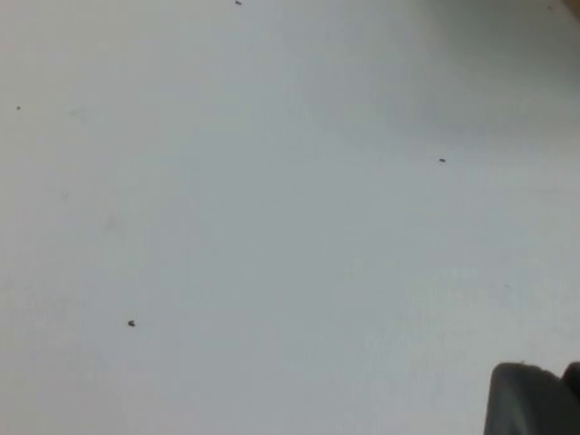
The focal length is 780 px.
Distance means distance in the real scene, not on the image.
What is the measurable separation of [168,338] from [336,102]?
0.178 metres

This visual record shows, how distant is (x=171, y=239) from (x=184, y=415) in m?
0.087

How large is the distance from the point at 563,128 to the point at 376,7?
15.0 cm

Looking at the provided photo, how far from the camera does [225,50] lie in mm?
436

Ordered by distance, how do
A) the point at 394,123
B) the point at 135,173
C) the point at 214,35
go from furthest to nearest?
the point at 214,35 → the point at 394,123 → the point at 135,173

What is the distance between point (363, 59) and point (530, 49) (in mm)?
99

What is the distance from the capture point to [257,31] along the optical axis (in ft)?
1.496

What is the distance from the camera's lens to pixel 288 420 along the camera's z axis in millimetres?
250

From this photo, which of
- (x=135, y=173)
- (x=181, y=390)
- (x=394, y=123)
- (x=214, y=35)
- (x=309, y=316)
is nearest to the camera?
(x=181, y=390)

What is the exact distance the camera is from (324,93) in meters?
0.409

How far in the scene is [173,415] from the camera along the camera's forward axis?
0.815 ft

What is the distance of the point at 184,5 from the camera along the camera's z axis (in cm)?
47.4

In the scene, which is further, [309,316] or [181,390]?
[309,316]

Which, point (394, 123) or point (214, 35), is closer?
point (394, 123)

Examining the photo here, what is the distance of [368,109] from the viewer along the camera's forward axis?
40.0 centimetres

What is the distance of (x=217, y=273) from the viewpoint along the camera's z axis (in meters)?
0.300

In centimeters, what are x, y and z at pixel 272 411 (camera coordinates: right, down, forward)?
(-0.6, 6.4, 25.3)

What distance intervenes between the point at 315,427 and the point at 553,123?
0.226 m

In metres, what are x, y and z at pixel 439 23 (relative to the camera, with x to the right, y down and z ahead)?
(0.088, -0.115, 0.478)

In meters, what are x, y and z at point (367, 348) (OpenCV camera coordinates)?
(0.028, 0.047, 0.278)

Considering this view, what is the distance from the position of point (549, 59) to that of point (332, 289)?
23.1 centimetres

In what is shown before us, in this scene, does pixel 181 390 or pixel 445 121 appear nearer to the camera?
pixel 181 390

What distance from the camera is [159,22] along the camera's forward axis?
1.492ft
